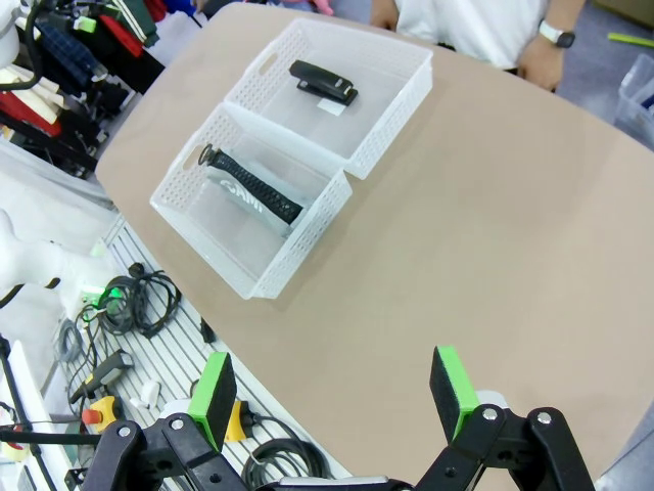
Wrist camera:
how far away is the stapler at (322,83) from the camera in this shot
Looks like 55.9 cm.
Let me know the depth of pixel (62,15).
Around 46.6 cm.
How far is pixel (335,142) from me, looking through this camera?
It's 56.4 cm away.
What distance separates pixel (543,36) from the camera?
Somewhere near 47.6 cm.
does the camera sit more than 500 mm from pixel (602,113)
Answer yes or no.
yes
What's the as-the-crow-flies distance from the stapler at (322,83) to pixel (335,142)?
Straight line: 10.4 cm.
